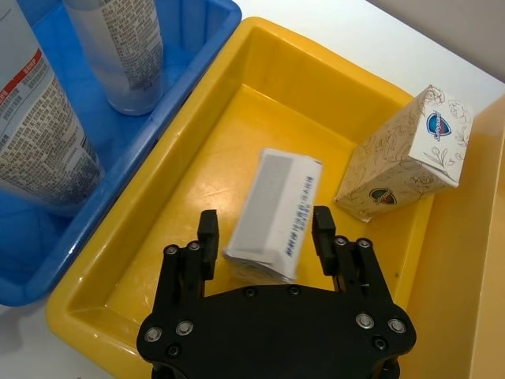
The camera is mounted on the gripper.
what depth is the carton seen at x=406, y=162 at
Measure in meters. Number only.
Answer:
0.180
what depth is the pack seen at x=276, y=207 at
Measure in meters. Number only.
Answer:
0.162
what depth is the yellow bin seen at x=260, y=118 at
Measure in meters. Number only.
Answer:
0.276
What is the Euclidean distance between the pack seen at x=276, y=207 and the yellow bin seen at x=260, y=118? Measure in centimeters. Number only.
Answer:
13.5
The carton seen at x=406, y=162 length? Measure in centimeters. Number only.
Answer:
11.0
